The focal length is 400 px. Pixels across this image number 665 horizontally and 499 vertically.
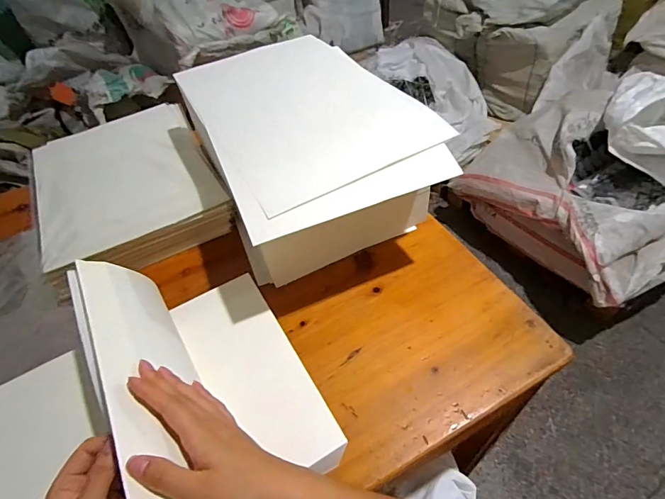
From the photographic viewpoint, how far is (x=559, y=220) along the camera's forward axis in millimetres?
1174

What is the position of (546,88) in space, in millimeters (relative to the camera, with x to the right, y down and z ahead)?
(885, -665, 1648)

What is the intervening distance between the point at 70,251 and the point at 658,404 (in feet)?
4.784

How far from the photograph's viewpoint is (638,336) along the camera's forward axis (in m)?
1.257

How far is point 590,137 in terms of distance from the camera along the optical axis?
1.304 m

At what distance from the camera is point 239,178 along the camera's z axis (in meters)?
0.468

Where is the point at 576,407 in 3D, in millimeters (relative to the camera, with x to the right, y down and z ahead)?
(696, 452, 1139)

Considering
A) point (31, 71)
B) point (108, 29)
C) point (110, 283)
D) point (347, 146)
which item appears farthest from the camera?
point (108, 29)

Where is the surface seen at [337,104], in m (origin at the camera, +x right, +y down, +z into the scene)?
(0.008, -0.211, 0.582)

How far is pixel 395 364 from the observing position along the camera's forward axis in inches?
19.26

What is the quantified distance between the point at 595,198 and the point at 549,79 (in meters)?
0.745

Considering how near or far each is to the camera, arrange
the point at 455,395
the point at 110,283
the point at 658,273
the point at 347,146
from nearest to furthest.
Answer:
1. the point at 110,283
2. the point at 455,395
3. the point at 347,146
4. the point at 658,273

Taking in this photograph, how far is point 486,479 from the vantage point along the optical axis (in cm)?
103.3

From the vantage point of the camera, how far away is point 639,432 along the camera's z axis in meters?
1.092

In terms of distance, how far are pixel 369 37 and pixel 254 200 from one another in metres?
2.373

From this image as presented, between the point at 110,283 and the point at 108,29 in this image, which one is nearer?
the point at 110,283

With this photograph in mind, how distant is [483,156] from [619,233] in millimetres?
519

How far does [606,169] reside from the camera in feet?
4.058

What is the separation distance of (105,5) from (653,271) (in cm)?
248.8

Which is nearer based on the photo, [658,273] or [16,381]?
[16,381]

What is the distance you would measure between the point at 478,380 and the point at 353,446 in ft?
0.539

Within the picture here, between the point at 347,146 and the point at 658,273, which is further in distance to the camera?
the point at 658,273

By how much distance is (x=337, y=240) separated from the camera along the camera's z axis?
599 millimetres
